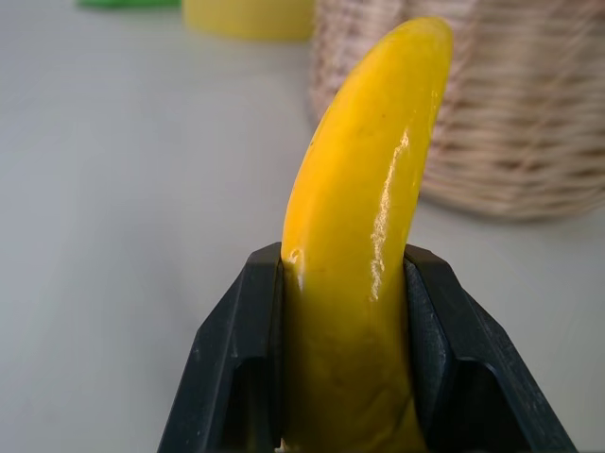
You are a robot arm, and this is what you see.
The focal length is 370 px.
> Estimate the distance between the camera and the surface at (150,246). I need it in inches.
6.1in
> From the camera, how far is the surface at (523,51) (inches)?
5.1in
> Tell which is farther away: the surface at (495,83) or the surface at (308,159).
the surface at (495,83)
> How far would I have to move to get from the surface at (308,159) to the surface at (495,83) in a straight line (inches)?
3.7in
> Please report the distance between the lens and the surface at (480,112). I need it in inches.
5.8in
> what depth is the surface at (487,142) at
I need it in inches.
6.0in
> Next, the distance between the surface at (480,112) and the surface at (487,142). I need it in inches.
0.5in
